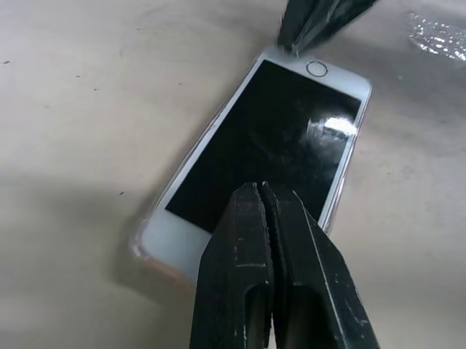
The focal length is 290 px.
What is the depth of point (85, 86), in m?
0.13
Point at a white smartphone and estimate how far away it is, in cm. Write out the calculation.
Position in the image: (285, 130)
Endpoints: (202, 135), (331, 218)
Size in pixels = sqrt((331 - 202)^2 + (218 - 135)^2) = 153 px
Actual size: about 6.2 cm
Distance from the camera = focal length * actual size / size in pixels = 290 * 6.2 / 153 = 11.8 cm
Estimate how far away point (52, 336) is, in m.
0.08
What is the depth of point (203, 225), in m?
0.10
